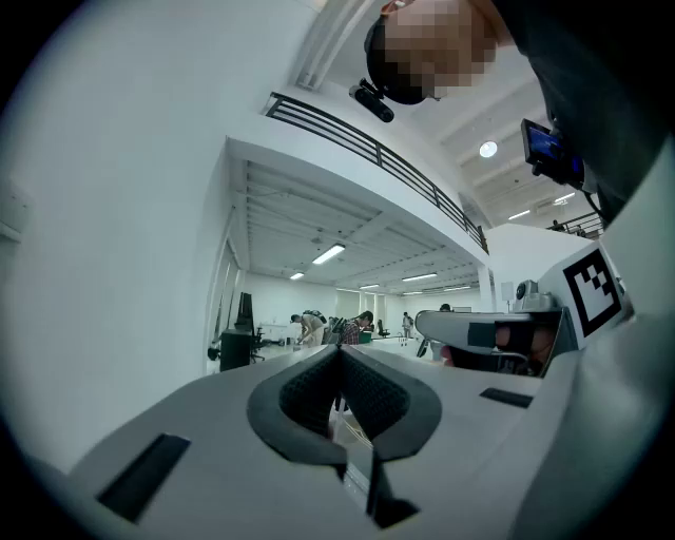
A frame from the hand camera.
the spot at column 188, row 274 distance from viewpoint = 0.95 meters.
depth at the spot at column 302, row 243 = 3.44 meters.
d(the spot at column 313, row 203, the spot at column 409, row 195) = 1.29 meters.
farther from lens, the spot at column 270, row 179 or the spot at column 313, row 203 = The spot at column 313, row 203.
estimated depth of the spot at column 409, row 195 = 1.83 meters.
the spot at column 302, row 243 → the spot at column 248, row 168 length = 2.05 meters.
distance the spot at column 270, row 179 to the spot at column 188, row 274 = 1.37 meters.
